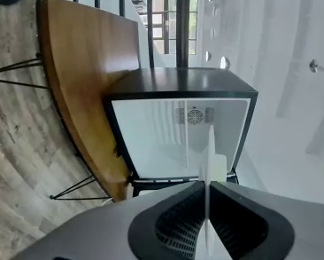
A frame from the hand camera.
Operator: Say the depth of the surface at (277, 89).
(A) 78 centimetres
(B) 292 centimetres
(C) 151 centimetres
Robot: (B)
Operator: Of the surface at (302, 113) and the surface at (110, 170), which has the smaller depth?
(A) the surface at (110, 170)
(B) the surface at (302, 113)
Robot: (A)
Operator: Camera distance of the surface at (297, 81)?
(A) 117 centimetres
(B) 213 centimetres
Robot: (B)
